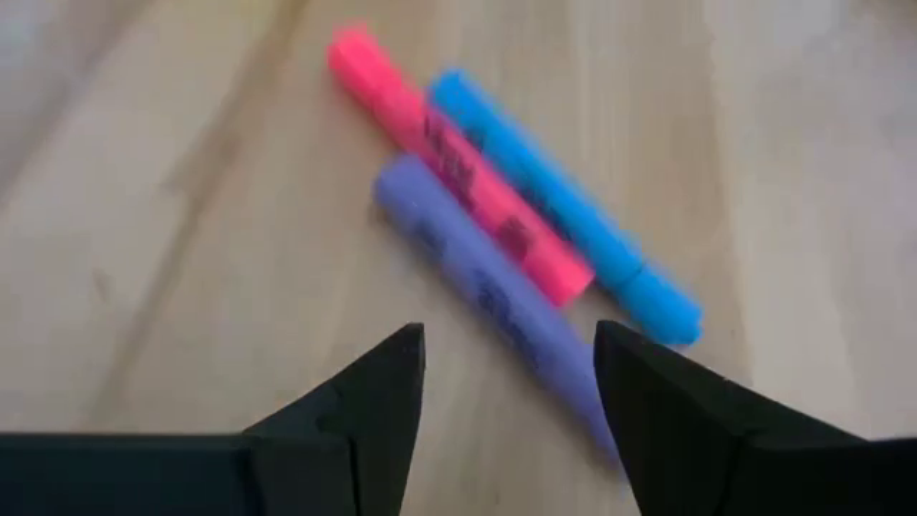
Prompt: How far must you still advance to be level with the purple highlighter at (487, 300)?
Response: 2.4 cm

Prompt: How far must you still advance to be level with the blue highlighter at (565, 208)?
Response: 5.3 cm

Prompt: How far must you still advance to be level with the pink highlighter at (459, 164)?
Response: 5.2 cm

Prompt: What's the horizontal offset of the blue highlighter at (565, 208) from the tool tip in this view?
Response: 2.4 cm to the right

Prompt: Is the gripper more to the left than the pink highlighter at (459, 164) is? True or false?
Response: False

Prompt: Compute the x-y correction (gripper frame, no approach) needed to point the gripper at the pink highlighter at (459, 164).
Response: 1.1 cm to the left / 3.2 cm up

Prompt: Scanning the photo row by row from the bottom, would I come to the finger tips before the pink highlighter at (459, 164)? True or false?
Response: True

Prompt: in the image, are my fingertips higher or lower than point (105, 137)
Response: Lower

